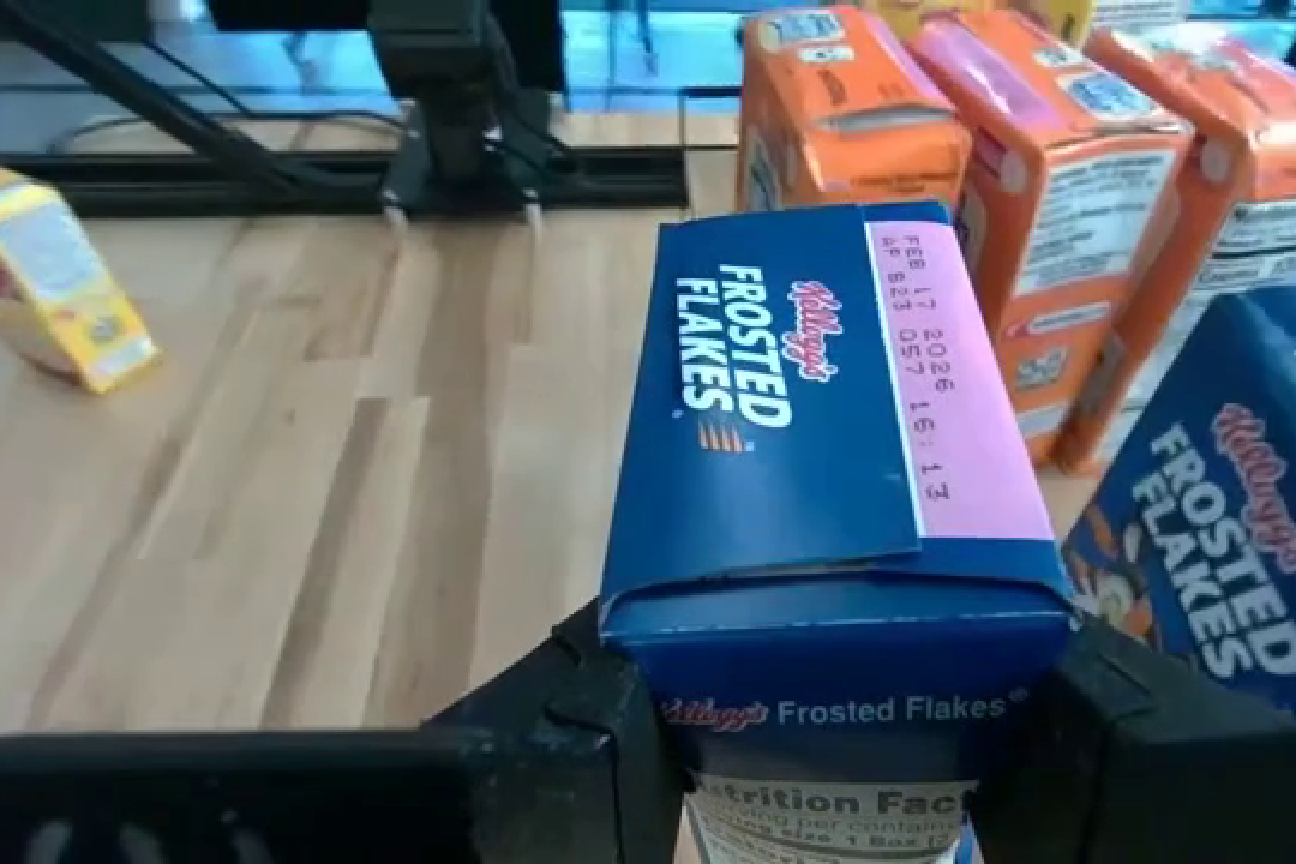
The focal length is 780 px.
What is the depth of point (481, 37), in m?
0.54
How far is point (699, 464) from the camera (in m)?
0.08
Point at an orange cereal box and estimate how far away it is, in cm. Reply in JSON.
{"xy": [853, 135], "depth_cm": 17.0}
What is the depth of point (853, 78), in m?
0.18
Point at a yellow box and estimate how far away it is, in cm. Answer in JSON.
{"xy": [58, 308], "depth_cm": 43.0}
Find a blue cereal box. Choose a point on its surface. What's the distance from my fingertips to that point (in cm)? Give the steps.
Where the fingertips would meet: at (817, 565), depth ≈ 10.9 cm
Blue cereal box: at (836, 608), depth ≈ 6.8 cm
Forward = object depth − fingertip depth = 6.8 − 10.9 = -4.1 cm
Right of the fingertips ≈ -0.2 cm
Down from the fingertips ≈ -0.3 cm
Distance = √(forward² + right² + down²) = √((-4.1)² + (-0.2)² + (-0.3)²) = 4.1 cm
